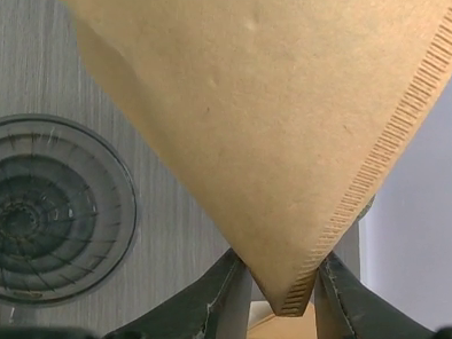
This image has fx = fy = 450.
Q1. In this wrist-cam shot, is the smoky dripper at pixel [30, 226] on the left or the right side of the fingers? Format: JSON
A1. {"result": "left"}

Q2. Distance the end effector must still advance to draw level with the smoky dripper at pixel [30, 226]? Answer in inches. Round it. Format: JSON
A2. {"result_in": 4}

